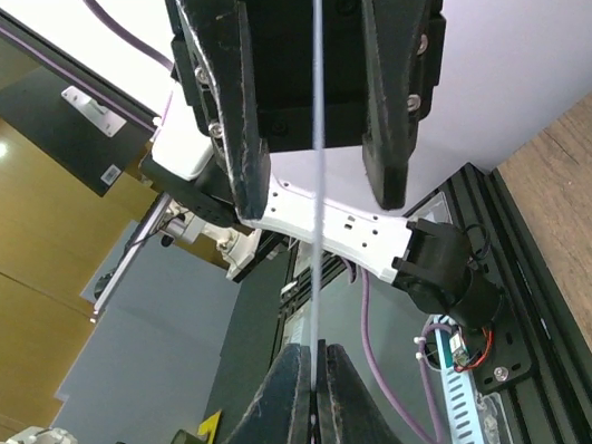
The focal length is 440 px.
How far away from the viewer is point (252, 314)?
11.595 feet

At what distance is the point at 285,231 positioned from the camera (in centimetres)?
49.5

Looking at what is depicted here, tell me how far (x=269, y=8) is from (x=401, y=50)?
0.055 meters

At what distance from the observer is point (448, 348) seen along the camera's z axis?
0.551 metres

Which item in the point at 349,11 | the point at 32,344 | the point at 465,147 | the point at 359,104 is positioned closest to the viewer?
the point at 349,11

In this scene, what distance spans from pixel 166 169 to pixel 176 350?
3411mm

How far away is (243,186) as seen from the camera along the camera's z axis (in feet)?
0.347

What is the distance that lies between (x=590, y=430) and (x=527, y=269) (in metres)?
0.190

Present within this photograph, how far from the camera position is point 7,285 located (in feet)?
10.930

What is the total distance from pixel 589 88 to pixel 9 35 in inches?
35.69

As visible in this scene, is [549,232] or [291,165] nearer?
[549,232]

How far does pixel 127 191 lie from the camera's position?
4025 millimetres

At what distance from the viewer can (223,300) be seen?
4008mm

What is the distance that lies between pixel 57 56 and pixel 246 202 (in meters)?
0.757

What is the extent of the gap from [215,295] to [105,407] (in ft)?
4.083

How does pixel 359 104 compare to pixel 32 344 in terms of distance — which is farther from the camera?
pixel 32 344

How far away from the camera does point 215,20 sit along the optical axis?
5.12 inches

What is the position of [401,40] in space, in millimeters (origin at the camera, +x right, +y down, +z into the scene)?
(29, -50, 118)

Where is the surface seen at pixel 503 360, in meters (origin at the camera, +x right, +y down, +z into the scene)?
(0.222, 0.149, 0.461)

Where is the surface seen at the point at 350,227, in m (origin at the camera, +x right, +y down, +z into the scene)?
(0.061, 0.005, 0.481)

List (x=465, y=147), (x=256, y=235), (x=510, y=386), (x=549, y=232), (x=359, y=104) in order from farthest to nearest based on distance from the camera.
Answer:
(x=256, y=235) → (x=465, y=147) → (x=549, y=232) → (x=510, y=386) → (x=359, y=104)

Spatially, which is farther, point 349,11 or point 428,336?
point 428,336

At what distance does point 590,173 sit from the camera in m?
0.509
